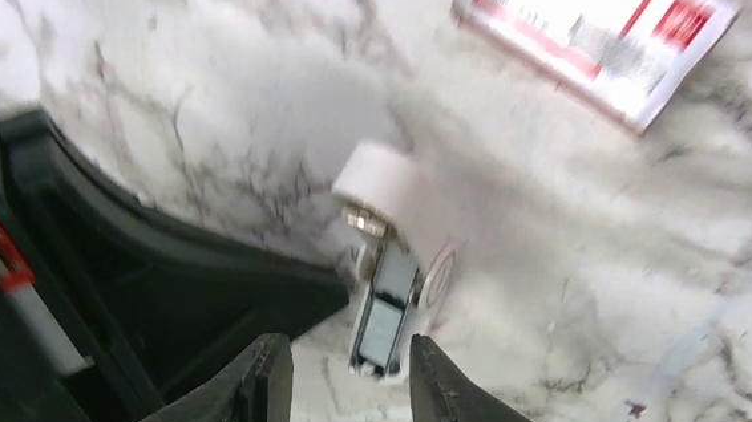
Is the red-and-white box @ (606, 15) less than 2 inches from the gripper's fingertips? No
